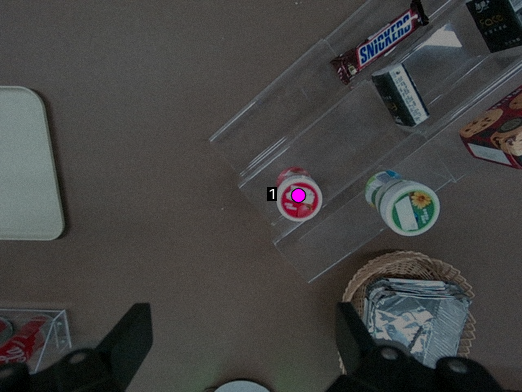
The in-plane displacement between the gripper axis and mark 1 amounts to 1.9 inches right and 1.0 inches up.
